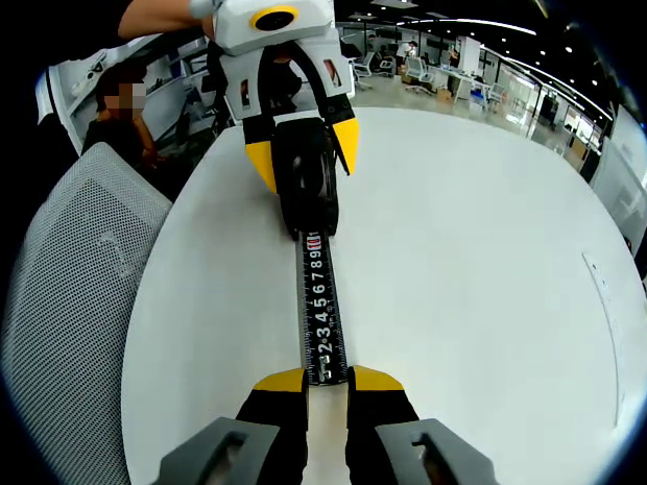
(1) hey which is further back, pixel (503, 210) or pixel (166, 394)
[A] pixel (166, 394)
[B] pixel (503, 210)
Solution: [B]
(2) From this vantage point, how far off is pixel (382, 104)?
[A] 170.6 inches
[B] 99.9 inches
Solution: [B]
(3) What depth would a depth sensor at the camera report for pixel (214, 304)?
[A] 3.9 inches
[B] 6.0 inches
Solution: [B]
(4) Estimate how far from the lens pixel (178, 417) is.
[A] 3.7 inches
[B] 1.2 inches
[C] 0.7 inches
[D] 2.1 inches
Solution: [A]
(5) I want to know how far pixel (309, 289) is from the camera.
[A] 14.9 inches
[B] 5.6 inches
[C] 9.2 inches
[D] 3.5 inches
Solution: [B]
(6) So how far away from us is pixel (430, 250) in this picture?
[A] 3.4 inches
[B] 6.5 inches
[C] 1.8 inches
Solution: [B]
